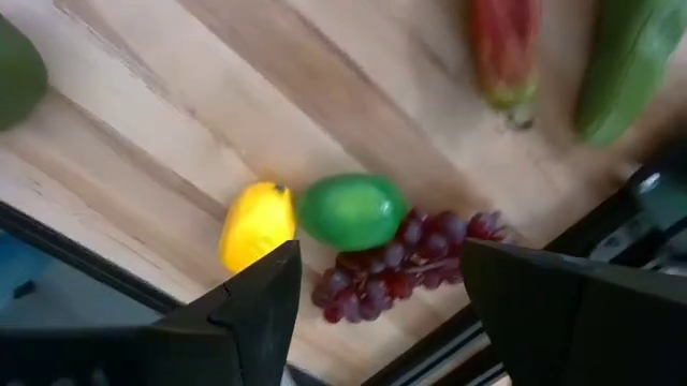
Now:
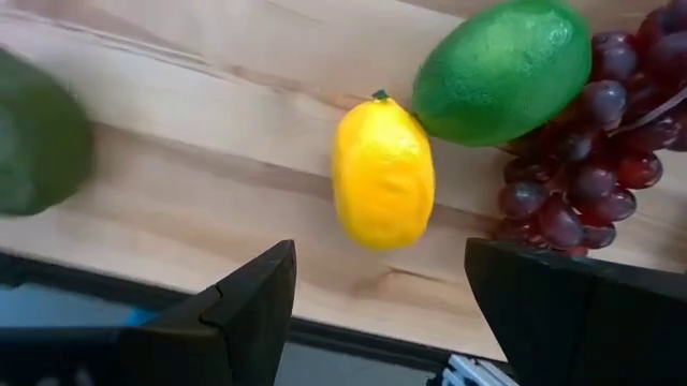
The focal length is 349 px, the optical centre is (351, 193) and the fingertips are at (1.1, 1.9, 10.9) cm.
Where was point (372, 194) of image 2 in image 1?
[245, 248]
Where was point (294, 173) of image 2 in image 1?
[202, 194]
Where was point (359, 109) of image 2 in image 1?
[263, 189]
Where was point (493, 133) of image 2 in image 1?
[334, 243]
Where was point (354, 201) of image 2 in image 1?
[233, 245]
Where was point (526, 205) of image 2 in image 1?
[336, 284]
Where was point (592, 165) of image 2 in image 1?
[378, 278]
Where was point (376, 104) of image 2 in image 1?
[275, 193]
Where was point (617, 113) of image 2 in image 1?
[396, 262]
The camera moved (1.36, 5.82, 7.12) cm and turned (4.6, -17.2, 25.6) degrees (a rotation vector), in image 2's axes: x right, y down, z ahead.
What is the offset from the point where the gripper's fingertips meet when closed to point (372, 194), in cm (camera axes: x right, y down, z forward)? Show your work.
In image 1: (245, 248)
Lens distortion: small
Without the rotation = (245, 248) rotated by (-4.6, 17.2, -25.6) degrees = (388, 291)
Shift in y = 291 − 194 = 97 px
Pixels from centre = 291 − 193 = 98 px
Depth = (focal length × move down − pixels from centre × move ahead) / shift = (349 × 5.82 − 98 × 7.12) / 97 = (2031.18 − 697.76) / 97 = 1333.42 / 97 = 13.7 cm
Right of the camera = (x − centre x) × depth / focal length = (372 − 351) × 13.7 / 349 = 0.8 cm
Down from the camera = (y − centre y) × depth / focal length = (194 − 193) × 13.7 / 349 = 0.0 cm
Offset = (right, down, depth) − fingertips = (0.8, 0.0, 13.7) − (1.1, 1.9, 10.9) = (-0.3, -1.9, 2.8) cm
If I closed now, would that point be between the fingertips? no
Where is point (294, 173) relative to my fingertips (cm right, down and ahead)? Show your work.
In image 1: (202, 194)
Lens distortion: small
Without the rotation = (202, 194) rotated by (-4.6, 17.2, -25.6) degrees = (331, 258)
Shift in y = 258 − 173 = 85 px
Pixels from centre = 258 − 193 = 65 px
Depth = (focal length × move down − pixels from centre × move ahead) / shift = (349 × 5.82 − 65 × 7.12) / 85 = (2031.18 − 462.8) / 85 = 1568.38 / 85 = 18.5 cm
Right of the camera = (x − centre x) × depth / focal length = (294 − 351) × 18.5 / 349 = -3.0 cm
Down from the camera = (y − centre y) × depth / focal length = (173 − 193) × 18.5 / 349 = -1.1 cm
Offset = (right, down, depth) − fingertips = (-3.0, -1.1, 18.5) − (1.1, 1.9, 10.9) = (-4.1, -3.0, 7.6) cm
If I closed now, would that point be between the fingertips? no
